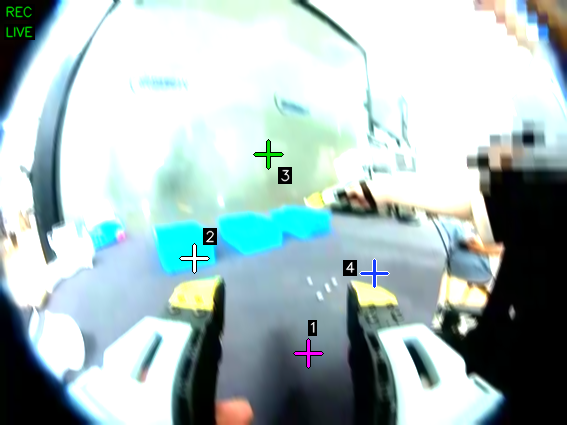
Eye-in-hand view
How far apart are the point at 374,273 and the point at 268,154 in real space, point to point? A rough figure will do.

Around 0.66 meters

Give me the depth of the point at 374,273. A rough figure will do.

Around 0.31 meters

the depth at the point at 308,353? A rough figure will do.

Around 0.15 meters

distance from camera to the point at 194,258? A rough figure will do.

Around 0.32 meters

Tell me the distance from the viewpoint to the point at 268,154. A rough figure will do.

Around 0.81 meters

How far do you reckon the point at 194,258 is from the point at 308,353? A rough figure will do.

Around 0.27 meters

